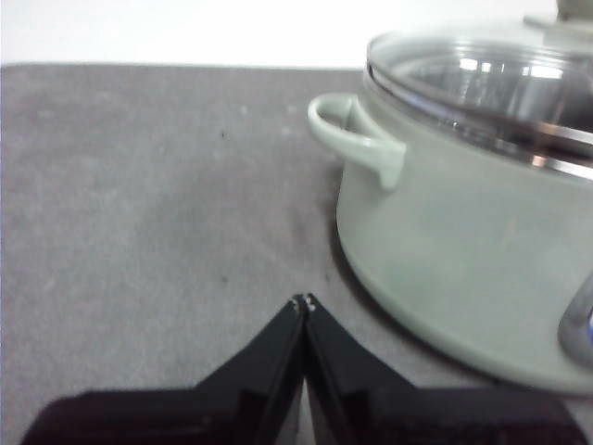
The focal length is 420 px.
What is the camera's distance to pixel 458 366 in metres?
0.25

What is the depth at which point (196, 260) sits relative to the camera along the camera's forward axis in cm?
31.2

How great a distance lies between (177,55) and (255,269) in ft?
1.76

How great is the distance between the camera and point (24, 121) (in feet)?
1.61

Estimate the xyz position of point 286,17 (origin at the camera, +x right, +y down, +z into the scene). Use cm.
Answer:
(-2.8, -34.4, 70.5)

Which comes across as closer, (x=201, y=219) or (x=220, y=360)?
(x=220, y=360)

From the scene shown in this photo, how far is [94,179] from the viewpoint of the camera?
397mm

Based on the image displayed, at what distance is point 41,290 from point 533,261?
0.29 metres

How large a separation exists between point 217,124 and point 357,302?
324 mm

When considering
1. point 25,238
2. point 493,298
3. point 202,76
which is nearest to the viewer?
point 493,298

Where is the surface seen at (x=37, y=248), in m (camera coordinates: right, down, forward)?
(-0.197, 0.019, 0.314)

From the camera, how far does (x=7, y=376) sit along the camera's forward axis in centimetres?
22.9

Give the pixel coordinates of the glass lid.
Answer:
(491,83)

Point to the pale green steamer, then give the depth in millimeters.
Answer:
(446, 242), 209 millimeters

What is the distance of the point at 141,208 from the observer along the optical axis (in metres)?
0.36

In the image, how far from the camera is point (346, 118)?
25.5 cm

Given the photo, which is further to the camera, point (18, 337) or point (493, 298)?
point (18, 337)

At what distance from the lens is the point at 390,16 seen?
737mm

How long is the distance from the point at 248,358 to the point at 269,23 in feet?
2.35
